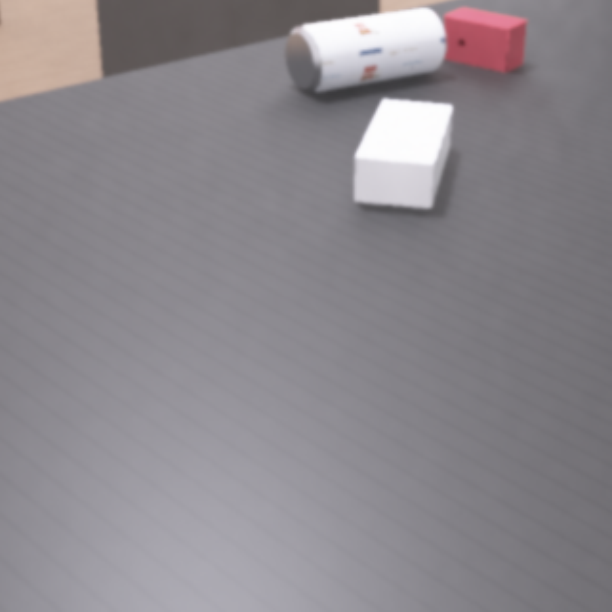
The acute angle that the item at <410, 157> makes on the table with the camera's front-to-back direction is 12°.
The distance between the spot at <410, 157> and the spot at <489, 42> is 31.7 centimeters.
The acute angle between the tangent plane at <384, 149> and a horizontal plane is 1°.
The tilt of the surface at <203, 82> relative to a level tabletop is 0°.
